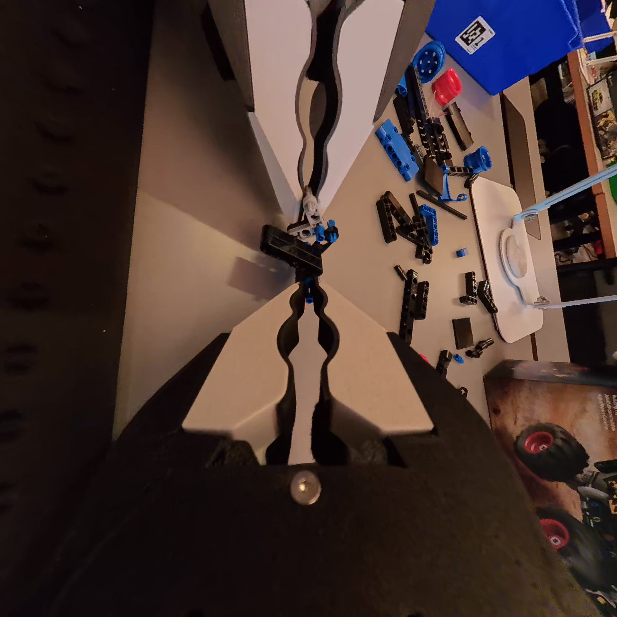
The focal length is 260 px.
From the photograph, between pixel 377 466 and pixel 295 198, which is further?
pixel 295 198

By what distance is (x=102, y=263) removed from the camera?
0.346 ft

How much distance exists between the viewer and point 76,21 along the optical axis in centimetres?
10.8

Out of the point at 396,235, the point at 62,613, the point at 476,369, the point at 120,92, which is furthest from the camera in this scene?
the point at 476,369

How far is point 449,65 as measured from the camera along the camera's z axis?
35.1cm

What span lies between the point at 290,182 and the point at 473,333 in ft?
0.901

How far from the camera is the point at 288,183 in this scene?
135 mm

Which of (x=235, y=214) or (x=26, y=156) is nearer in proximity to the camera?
(x=26, y=156)

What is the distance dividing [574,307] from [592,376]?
1.207 meters

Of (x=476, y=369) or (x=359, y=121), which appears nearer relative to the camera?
(x=359, y=121)

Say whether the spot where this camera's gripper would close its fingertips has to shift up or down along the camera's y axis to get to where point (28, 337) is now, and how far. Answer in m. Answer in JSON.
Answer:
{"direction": "down", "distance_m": 0.025}

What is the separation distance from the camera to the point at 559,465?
24.2cm

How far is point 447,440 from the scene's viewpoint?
0.202ft

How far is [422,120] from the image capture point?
0.281 metres

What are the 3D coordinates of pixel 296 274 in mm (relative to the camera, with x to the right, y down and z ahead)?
(-7, -20, 153)

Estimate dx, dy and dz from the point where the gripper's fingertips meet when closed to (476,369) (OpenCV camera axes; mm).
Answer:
(188, 83, 138)

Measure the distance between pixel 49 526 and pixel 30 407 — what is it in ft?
0.133

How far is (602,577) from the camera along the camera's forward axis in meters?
0.222

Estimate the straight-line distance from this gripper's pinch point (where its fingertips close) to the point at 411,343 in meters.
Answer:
0.132

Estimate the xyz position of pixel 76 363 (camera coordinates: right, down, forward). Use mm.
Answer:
(-86, 20, 96)

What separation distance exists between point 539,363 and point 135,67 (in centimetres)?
42.5

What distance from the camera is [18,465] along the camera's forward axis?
84 mm

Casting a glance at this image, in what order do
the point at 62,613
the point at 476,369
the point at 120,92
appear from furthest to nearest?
1. the point at 476,369
2. the point at 120,92
3. the point at 62,613

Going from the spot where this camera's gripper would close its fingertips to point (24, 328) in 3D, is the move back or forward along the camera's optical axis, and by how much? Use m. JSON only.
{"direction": "back", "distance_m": 0.064}

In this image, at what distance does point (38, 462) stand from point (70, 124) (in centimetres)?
12.6

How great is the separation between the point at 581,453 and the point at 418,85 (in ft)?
1.299

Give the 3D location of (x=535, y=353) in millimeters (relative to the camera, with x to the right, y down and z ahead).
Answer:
(344, 67, 392)
